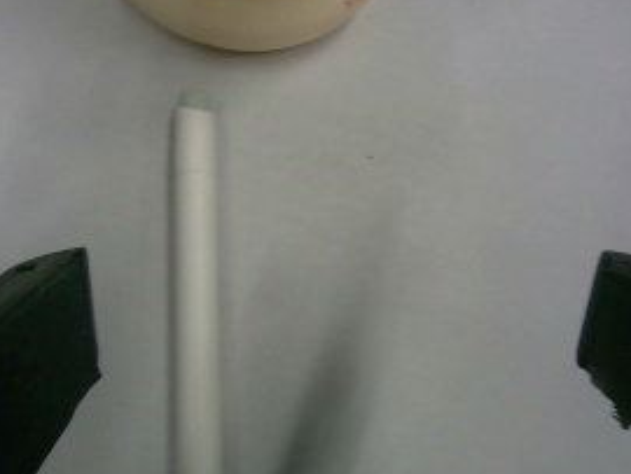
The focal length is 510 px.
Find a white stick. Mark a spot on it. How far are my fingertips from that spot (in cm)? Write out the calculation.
Where the fingertips would meet: at (335, 279), depth: about 11.2 cm
White stick: at (195, 321), depth: about 15.0 cm
Forward = object depth - fingertip depth = 15.0 - 11.2 = 3.8 cm
Right of the fingertips: about -3.8 cm
Down from the fingertips: about 1.5 cm
Straight-line distance = sqrt(forward^2 + right^2 + down^2) = sqrt(3.8^2 + (-3.8)^2 + 1.5^2) = 5.6 cm
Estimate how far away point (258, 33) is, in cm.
16.2
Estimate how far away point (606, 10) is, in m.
0.20
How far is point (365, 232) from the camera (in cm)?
16.9
